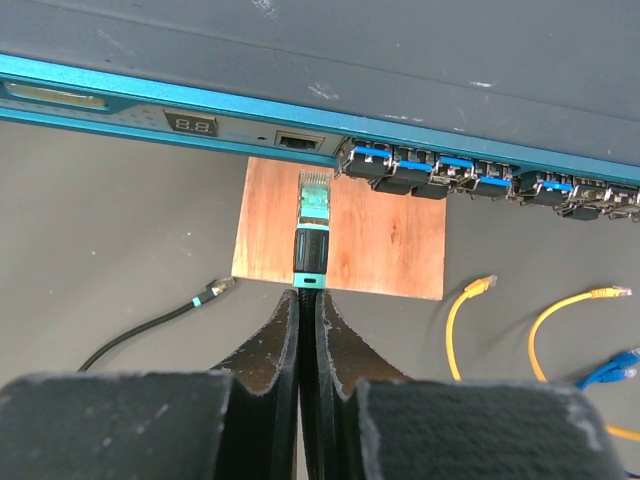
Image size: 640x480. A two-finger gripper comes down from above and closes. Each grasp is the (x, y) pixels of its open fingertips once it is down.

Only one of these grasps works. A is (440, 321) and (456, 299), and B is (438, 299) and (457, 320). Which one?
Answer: B

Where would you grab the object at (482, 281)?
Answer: [[440, 297], [460, 315]]

